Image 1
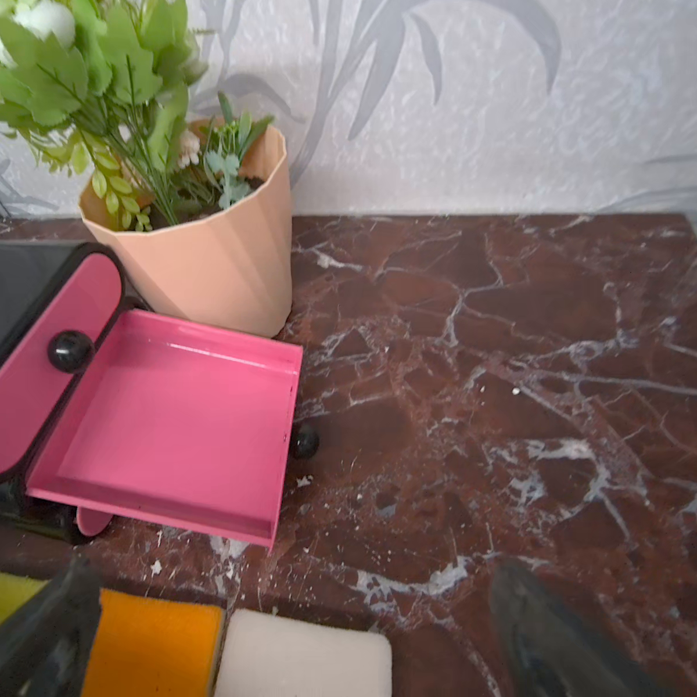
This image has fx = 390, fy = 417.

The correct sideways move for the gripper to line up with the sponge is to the left.
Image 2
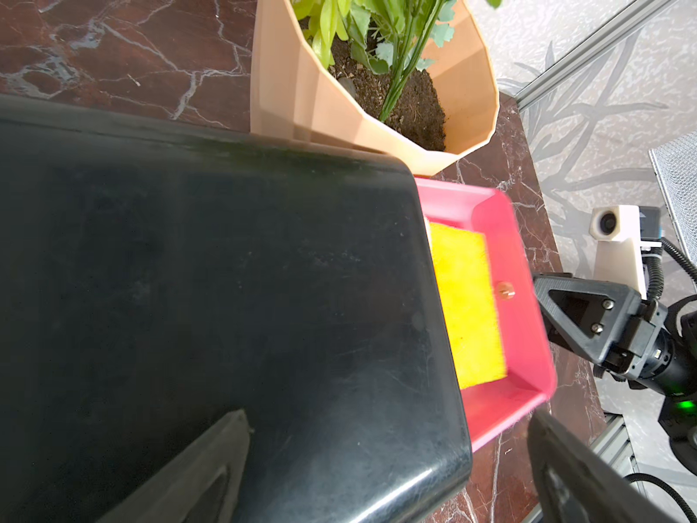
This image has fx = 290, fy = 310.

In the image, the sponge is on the right.
